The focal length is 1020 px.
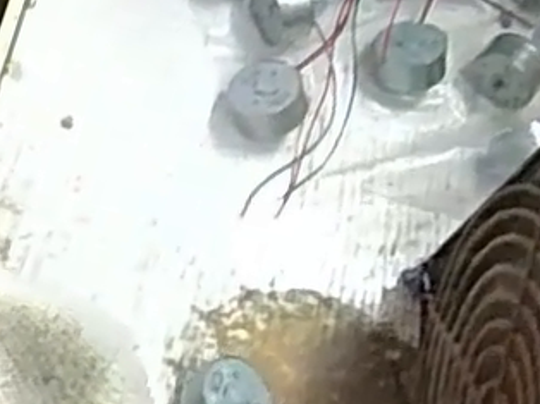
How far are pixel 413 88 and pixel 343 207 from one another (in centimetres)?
4.9

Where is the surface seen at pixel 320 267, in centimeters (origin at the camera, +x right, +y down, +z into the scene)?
(1.6, 2.1, 32.8)

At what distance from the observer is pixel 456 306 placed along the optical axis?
0.950 ft

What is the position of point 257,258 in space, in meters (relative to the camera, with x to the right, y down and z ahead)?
(-0.004, 0.018, 0.323)

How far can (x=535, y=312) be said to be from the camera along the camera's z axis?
242mm

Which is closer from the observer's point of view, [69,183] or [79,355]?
[79,355]

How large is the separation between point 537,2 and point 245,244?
14.6cm

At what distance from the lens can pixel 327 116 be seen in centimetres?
34.3

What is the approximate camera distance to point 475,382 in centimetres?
27.0

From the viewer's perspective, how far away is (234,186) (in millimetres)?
331

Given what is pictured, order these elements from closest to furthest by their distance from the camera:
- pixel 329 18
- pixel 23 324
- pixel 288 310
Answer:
1. pixel 23 324
2. pixel 288 310
3. pixel 329 18

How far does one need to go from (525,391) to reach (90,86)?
169mm

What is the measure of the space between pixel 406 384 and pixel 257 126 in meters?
0.094

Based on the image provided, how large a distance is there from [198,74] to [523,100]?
11.4 centimetres

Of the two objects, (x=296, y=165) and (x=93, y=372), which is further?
(x=296, y=165)

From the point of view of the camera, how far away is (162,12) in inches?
13.75

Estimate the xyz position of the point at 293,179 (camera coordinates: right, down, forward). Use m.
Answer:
(0.008, -0.007, 0.334)

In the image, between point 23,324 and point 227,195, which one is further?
point 227,195

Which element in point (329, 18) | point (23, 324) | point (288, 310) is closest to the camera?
point (23, 324)

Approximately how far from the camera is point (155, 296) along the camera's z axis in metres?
0.313

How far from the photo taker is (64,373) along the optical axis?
0.720ft

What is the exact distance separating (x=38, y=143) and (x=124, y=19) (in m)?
0.056

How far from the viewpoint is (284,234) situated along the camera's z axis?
0.329 meters
